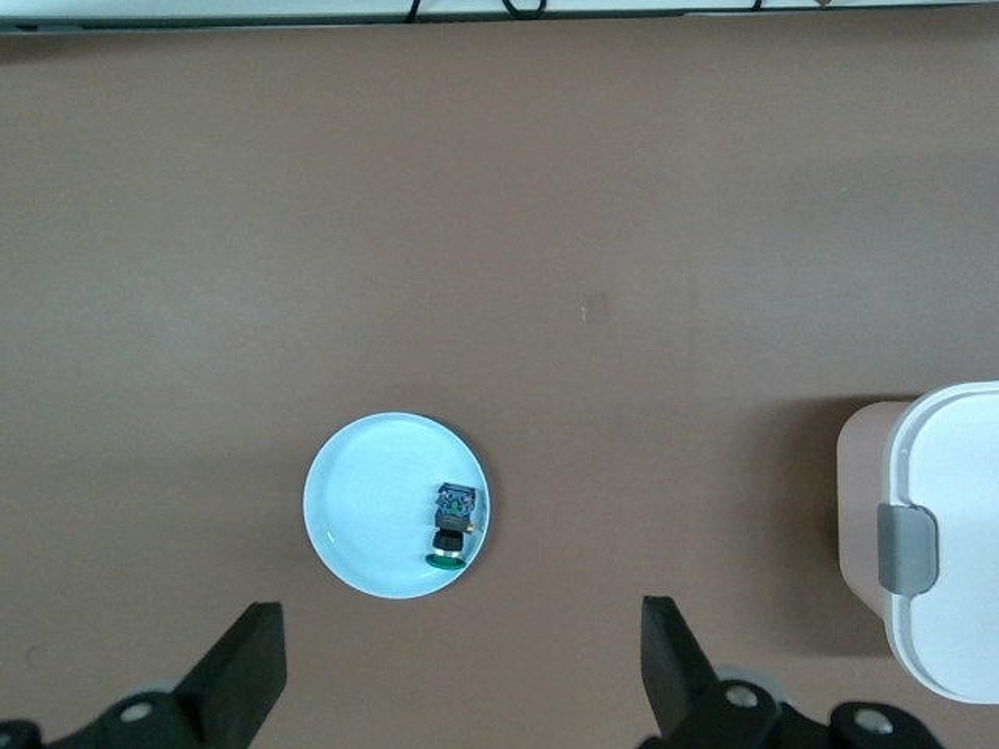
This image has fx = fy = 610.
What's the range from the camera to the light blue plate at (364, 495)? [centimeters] ~61.0 centimeters
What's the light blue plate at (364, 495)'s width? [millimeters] ~186 millimeters
